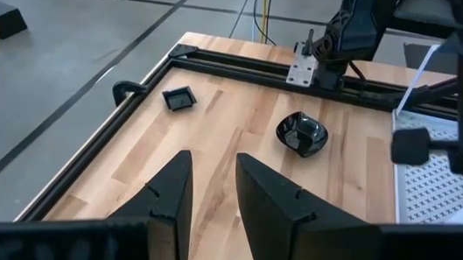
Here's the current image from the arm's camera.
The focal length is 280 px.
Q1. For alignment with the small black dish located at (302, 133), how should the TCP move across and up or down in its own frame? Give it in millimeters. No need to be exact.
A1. 186 mm right / 146 mm down

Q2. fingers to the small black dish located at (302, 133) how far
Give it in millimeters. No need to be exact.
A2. 432 mm

